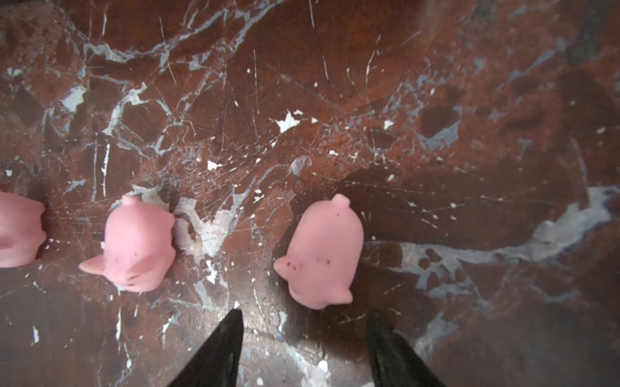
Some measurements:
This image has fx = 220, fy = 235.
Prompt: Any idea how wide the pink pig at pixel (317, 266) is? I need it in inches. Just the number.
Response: 1.2

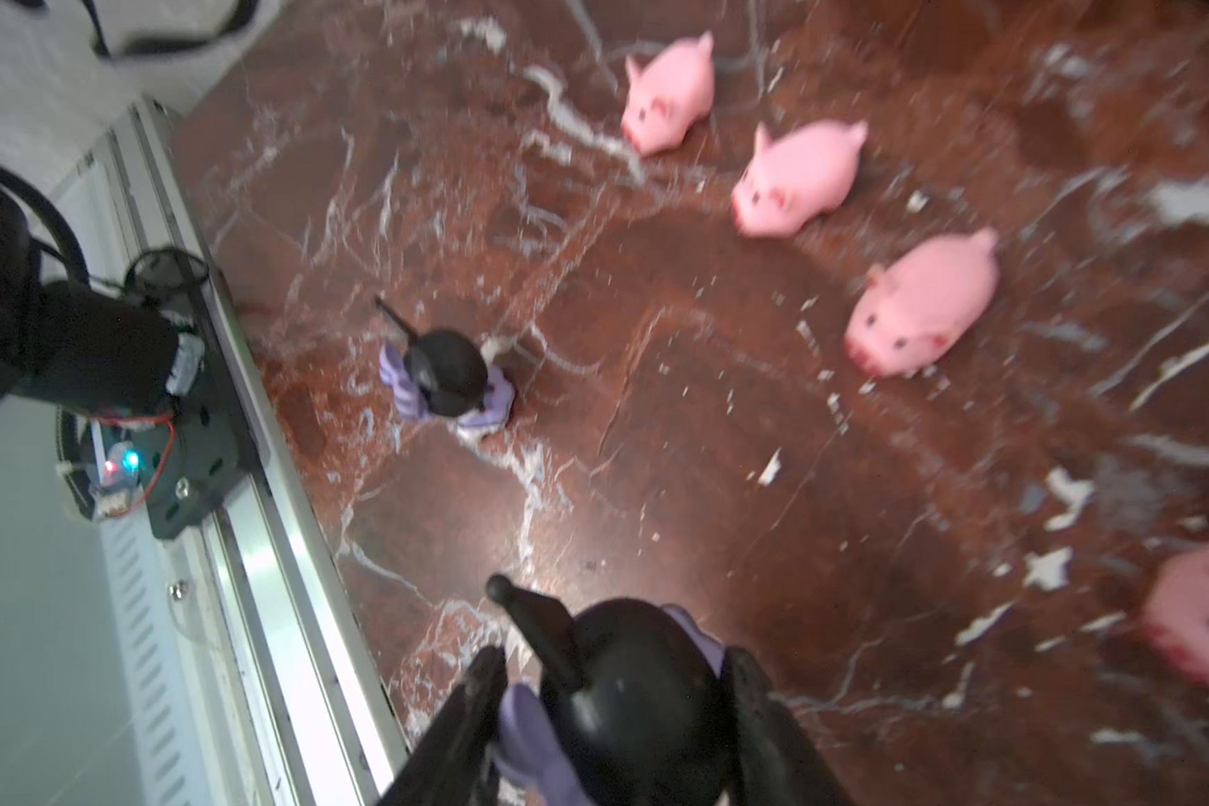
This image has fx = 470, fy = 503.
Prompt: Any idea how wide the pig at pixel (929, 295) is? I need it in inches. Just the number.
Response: 1.3

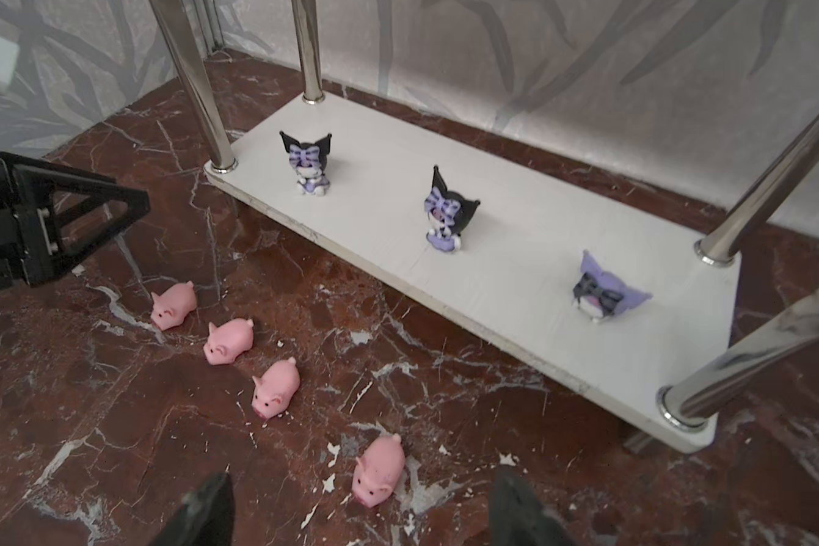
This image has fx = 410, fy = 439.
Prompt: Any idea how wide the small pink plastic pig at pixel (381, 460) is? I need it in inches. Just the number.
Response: 1.3

